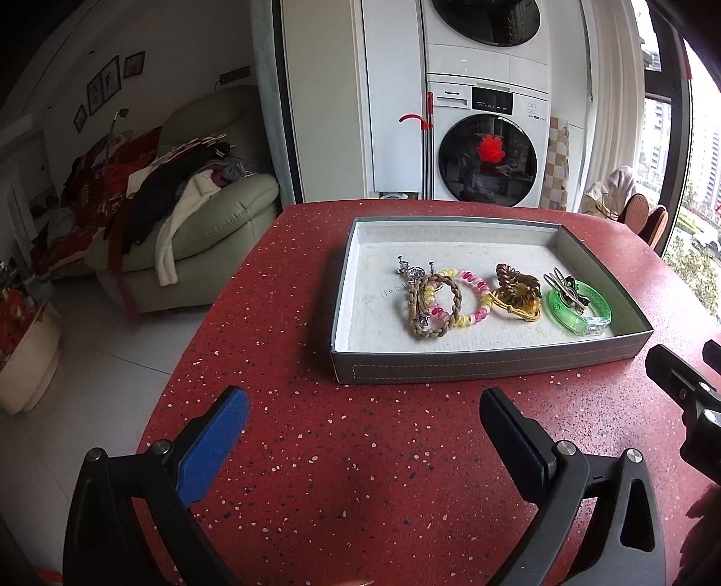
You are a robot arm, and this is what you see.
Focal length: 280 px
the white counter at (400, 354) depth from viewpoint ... not in view
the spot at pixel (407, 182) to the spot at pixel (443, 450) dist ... 1.312 metres
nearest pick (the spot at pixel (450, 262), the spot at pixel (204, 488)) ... the spot at pixel (204, 488)
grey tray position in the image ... (487, 363)
